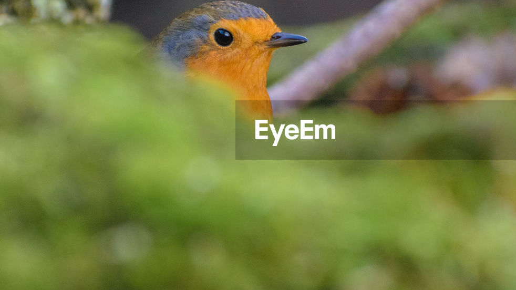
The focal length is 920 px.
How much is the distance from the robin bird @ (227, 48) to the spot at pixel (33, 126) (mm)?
77
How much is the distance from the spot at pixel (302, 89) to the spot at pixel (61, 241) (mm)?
96
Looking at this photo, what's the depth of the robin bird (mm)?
264
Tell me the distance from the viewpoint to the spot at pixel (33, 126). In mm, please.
200
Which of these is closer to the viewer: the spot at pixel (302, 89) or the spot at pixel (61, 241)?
spot at pixel (61, 241)
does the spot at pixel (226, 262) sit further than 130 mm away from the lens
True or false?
true
